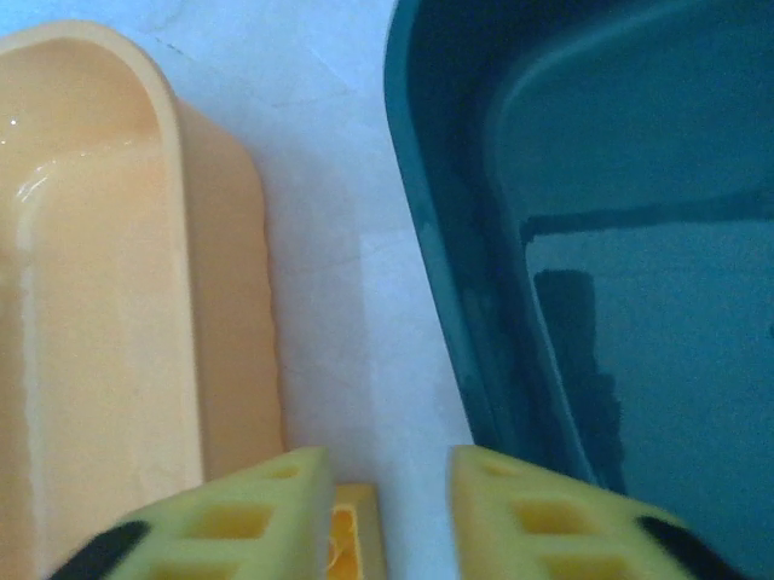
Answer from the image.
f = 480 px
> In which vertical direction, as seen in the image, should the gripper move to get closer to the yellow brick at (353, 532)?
Down
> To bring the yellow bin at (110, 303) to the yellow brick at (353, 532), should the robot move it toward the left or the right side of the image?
Right
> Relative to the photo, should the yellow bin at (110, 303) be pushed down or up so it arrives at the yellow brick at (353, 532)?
Down
